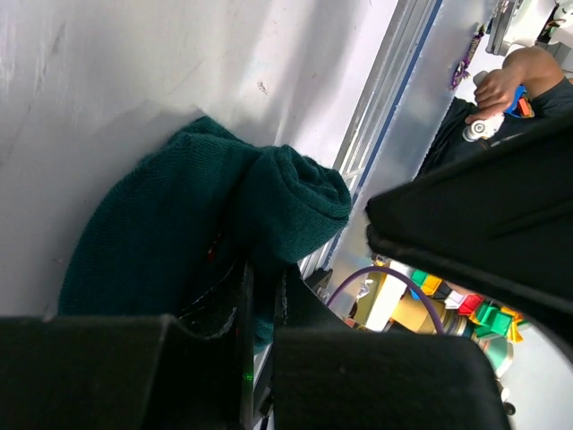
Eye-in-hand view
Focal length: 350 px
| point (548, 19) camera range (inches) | 32.2 |
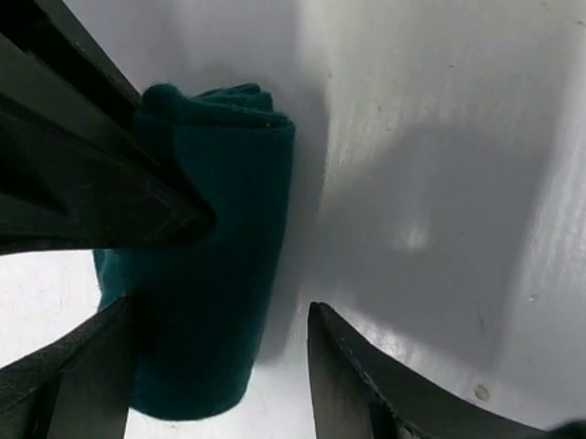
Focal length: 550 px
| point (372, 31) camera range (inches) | 5.6 |
